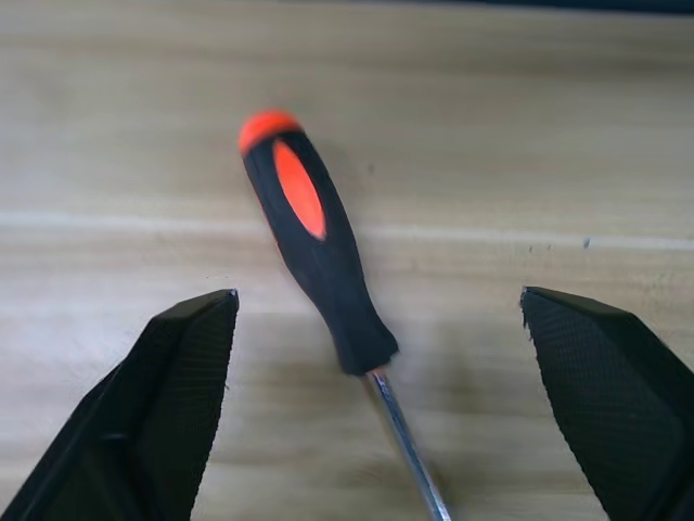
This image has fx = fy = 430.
Taking depth into account, pixel (178, 20) and pixel (551, 342) are 18 cm apart.
Between pixel (13, 270) and pixel (603, 305), the distance is 17 cm.
The vector from pixel (445, 497) to pixel (400, 404) has a length of 3 cm.
The depth of pixel (178, 20) is 17 cm.
Of pixel (81, 320) and pixel (551, 342), the lower depth value goes to pixel (551, 342).
